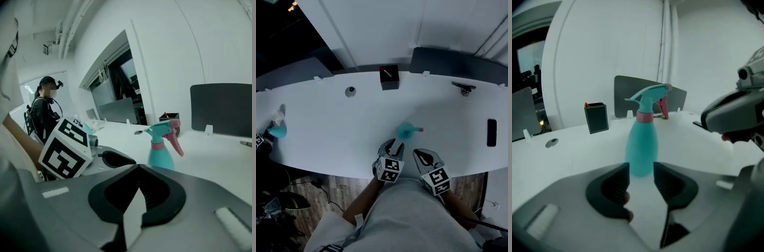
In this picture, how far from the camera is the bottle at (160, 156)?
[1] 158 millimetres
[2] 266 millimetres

[1] 158 millimetres

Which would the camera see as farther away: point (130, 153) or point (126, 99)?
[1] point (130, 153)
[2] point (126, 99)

[2] point (126, 99)

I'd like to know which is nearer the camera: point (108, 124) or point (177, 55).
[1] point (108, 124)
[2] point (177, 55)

[2] point (177, 55)

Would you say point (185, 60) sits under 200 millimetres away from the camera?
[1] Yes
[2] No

[2] No

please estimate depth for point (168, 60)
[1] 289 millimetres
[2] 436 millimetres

[2] 436 millimetres

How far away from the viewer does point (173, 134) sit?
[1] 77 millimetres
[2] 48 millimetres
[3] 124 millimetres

[3] 124 millimetres

